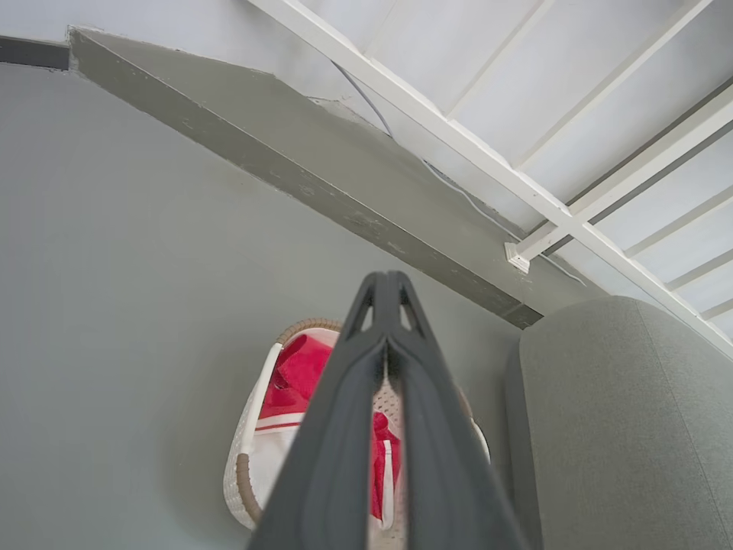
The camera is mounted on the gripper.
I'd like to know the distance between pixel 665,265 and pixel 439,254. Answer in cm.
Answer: Roughly 75.4 cm.
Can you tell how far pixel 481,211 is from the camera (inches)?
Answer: Roughly 39.6 in.
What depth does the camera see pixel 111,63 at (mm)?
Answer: Roughly 588 mm.
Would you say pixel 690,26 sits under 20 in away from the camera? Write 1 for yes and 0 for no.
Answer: 0
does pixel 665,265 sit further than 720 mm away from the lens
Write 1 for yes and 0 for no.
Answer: 1
